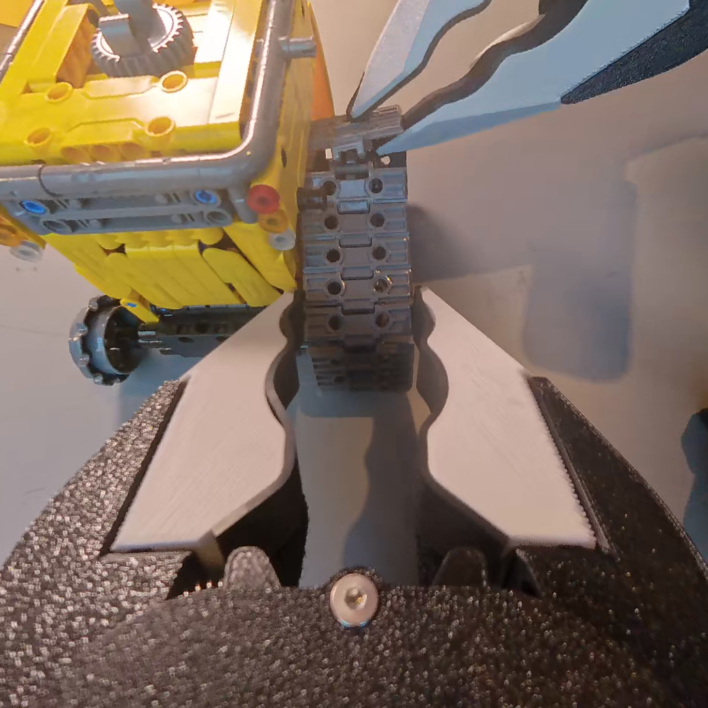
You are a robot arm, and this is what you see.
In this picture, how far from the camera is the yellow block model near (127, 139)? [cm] Around 10.0 cm
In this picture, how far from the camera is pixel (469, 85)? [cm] Around 13.3 cm
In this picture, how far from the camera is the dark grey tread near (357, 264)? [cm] Around 14.3 cm
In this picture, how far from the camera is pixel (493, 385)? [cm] Around 9.2 cm
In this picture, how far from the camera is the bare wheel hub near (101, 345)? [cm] Around 17.2 cm
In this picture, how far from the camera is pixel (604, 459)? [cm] Around 7.5 cm
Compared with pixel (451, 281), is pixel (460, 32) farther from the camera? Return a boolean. True
